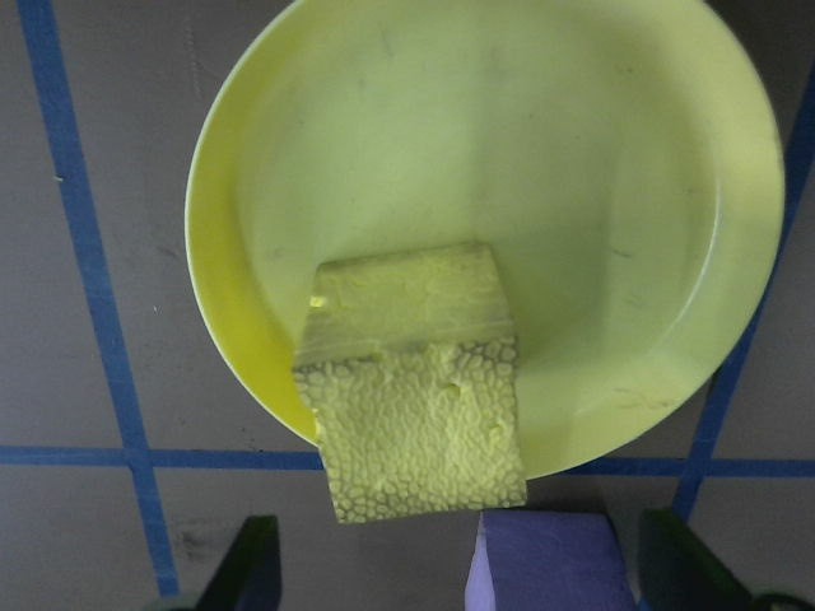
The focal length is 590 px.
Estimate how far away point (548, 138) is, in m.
0.185
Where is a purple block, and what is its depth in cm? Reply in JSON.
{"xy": [539, 560], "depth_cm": 23.9}
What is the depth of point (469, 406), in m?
0.157
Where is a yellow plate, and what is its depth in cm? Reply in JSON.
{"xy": [592, 139], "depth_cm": 18.5}
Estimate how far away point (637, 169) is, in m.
0.190
